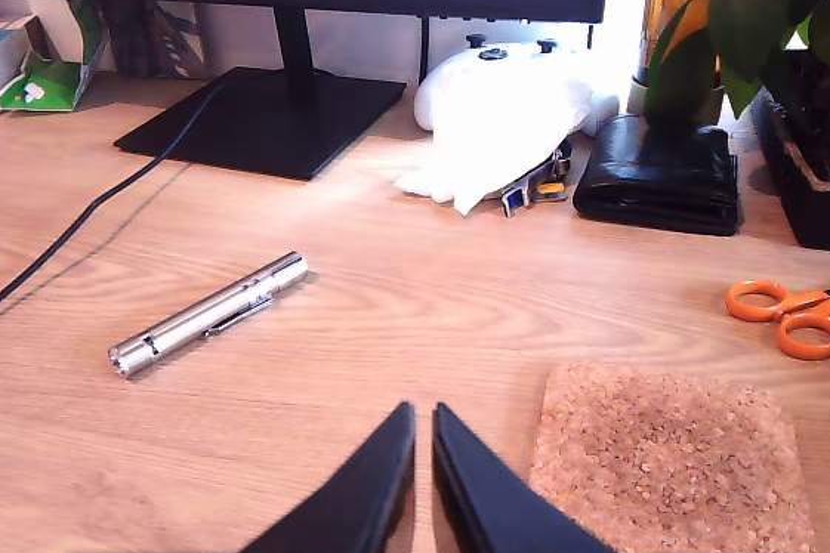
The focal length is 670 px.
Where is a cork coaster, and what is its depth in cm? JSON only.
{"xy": [665, 457], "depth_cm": 26.4}
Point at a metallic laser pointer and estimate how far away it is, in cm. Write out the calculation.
Location: (207, 315)
Opposite edges: (114, 368), (307, 264)
Size in pixels = √((307 − 114)² + (368 − 264)²) = 219 px
Real size ≈ 11.2 cm
Depth = focal length × real size ÷ size in pixels = 670 × 11.2 ÷ 219 = 34.3 cm
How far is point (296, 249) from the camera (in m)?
0.413
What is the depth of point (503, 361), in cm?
32.3
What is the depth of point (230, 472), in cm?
27.8
